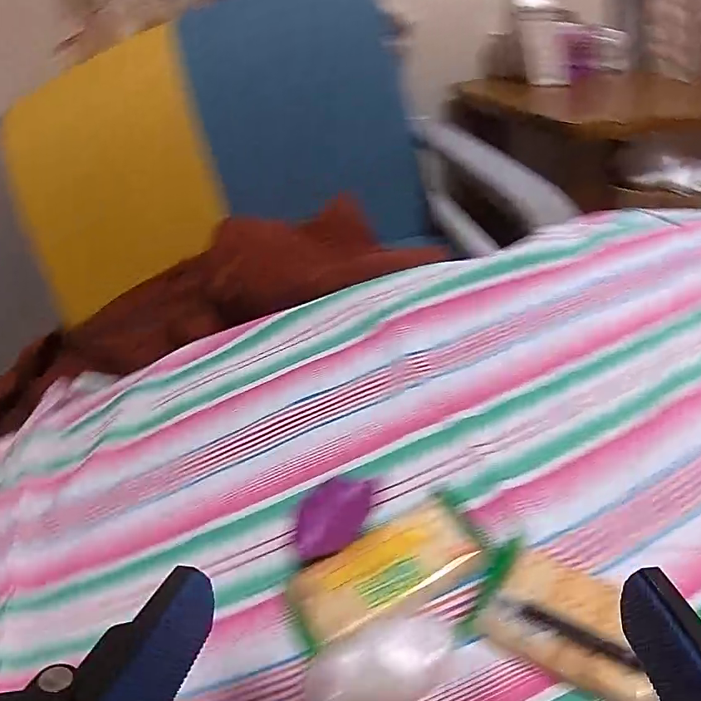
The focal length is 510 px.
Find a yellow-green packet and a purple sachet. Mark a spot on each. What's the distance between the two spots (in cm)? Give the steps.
Yellow-green packet: at (394, 576), depth ≈ 24.3 cm
Purple sachet: at (335, 510), depth ≈ 25.1 cm
Difference in the image plane ≈ 4.3 cm
Depth difference = 25.1 − 24.3 = 0.8 cm
Distance = √(difference in the image plane² + depth difference²) = √(4.3² + 0.8²) = 4.4 cm
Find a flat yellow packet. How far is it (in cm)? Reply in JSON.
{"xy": [568, 639], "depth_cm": 20.6}
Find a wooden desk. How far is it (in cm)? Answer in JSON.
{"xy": [610, 107], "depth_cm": 74.6}
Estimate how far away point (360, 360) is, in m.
0.39
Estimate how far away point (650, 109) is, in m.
0.74
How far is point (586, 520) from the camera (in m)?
0.27
